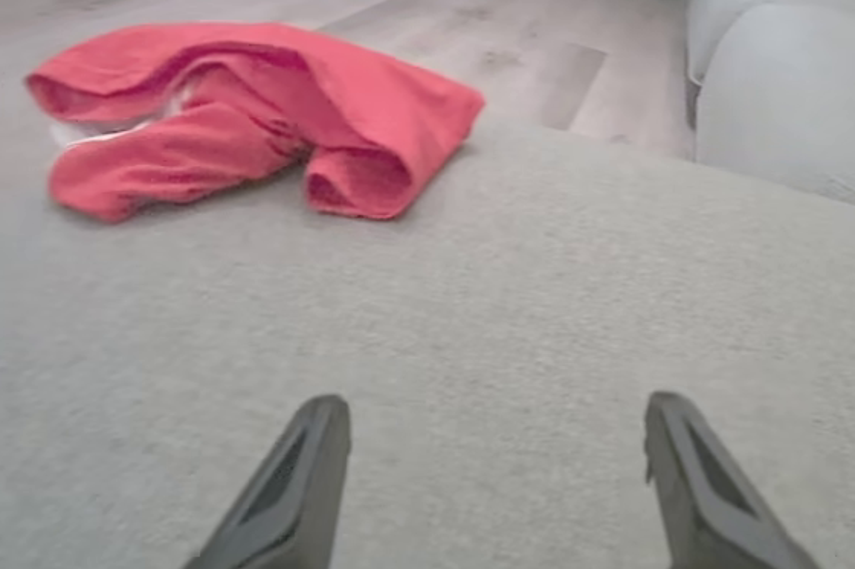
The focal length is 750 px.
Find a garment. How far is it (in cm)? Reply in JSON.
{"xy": [245, 93], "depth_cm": 34.7}
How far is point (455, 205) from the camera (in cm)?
37.1
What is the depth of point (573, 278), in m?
0.330
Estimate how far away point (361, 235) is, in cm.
33.2
